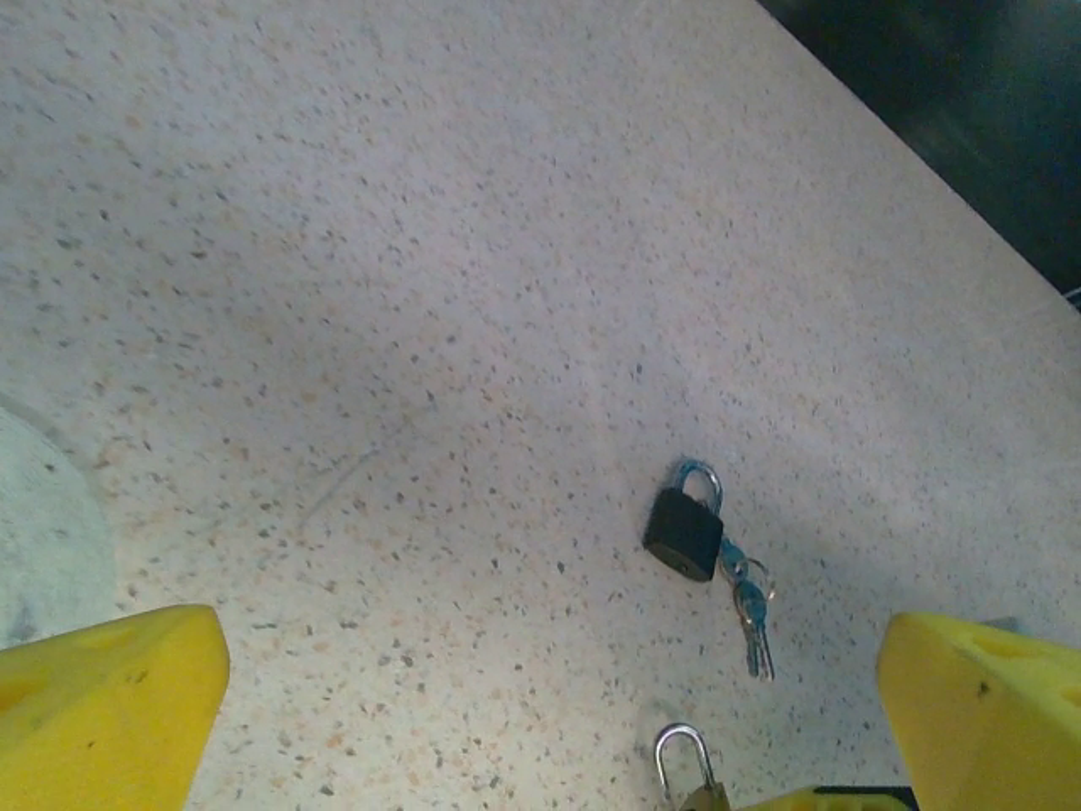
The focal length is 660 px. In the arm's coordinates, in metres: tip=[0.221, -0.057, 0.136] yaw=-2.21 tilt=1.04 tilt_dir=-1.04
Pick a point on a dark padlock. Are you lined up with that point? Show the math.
Dark padlock: at (684, 531)
Where the gripper would land, going straight down: (312, 678)
Offset right in the picture ≈ 0.138 m
Offset up in the picture ≈ 0.061 m
Picture right, in the arm's axes = (cos(yaw), sin(yaw)) = (cos(-2.21), sin(-2.21)) = (-0.597, -0.803)
Picture up, in the arm's axes = (-sin(yaw), cos(yaw)) = (0.803, -0.597)
Move = offset right × picture right + offset up × picture up = 0.138 × (-0.597, -0.803) + 0.061 × (0.803, -0.597) = (-0.033, -0.147) m
Target = tip + move = (0.221, -0.057) + (-0.033, -0.147) = (0.188, -0.204) m
Length of the move = √((-0.033)² + (-0.147)²) = 0.151 m
Lined up (within 0.02 m)? 0.151 ≥ 0.02, so no
